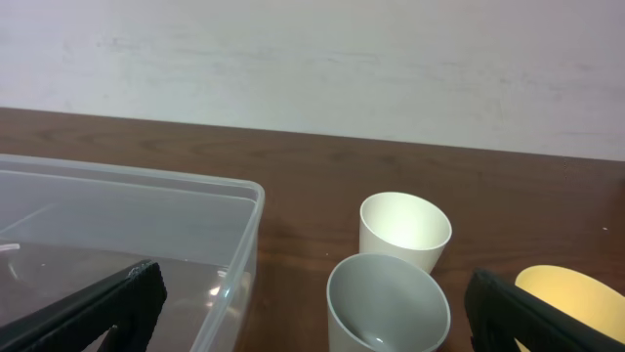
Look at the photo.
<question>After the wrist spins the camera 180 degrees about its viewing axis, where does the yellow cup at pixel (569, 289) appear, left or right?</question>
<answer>left</answer>
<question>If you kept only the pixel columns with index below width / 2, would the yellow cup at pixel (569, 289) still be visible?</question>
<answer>no</answer>
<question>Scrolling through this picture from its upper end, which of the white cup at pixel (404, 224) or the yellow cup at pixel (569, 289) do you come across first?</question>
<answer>the white cup</answer>
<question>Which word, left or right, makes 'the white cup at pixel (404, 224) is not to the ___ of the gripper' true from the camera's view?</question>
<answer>left</answer>
